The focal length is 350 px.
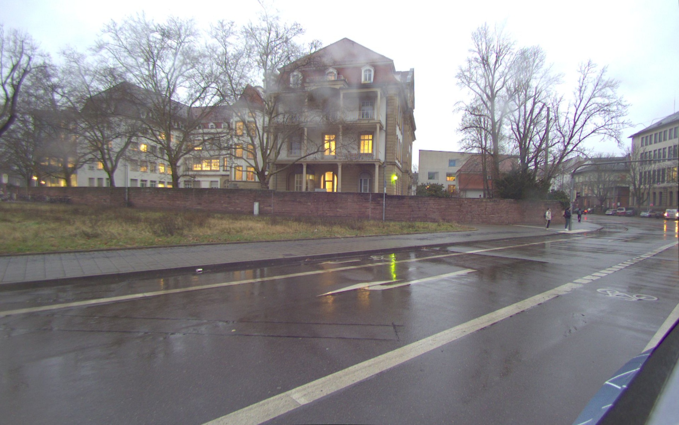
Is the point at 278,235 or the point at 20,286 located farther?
the point at 278,235

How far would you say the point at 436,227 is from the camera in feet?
68.2

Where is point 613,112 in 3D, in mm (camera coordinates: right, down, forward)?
(27082, -8975, 34092)

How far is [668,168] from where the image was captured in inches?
2455

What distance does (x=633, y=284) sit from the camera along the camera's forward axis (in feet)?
24.1

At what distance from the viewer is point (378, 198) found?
3059 centimetres

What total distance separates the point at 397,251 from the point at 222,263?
6.59 metres

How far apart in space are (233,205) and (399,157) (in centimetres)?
2515

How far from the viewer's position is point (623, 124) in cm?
3001

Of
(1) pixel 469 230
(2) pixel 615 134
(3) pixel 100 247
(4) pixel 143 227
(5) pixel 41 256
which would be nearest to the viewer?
(5) pixel 41 256

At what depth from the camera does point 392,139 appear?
4261 centimetres

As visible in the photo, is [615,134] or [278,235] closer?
[278,235]

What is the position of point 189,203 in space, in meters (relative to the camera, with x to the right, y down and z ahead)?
(-14.97, -0.48, 36.10)

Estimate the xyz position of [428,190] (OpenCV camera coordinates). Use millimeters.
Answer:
(8213, -1512, 30681)

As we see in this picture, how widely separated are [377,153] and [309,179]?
28.9ft

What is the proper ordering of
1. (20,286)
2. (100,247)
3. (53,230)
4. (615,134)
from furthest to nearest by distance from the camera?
(615,134) > (53,230) > (100,247) > (20,286)

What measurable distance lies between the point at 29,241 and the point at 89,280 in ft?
13.2

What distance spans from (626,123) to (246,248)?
114 ft

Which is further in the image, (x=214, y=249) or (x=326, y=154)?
(x=326, y=154)

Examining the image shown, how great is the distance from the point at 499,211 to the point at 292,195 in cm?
1886

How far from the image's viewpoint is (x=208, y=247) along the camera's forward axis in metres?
10.5

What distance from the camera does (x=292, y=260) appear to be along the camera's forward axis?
9.89 m

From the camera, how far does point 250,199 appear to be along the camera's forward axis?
33.6 m
